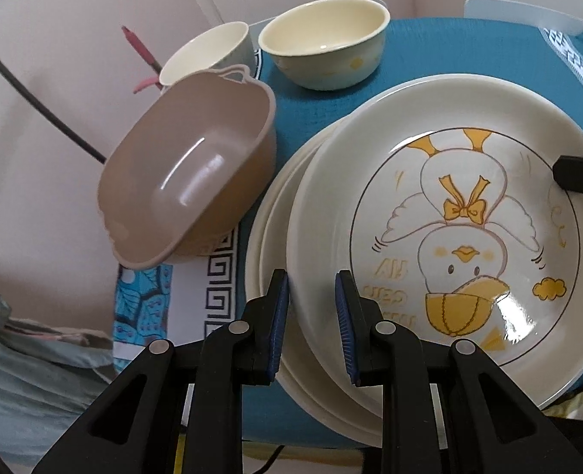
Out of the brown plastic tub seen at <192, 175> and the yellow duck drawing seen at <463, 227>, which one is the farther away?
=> The brown plastic tub
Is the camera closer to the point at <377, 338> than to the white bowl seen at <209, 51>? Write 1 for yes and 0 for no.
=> 1
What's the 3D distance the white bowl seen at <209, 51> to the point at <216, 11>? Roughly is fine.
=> 1.19 meters
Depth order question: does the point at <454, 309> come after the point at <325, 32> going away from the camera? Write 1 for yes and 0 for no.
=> 0
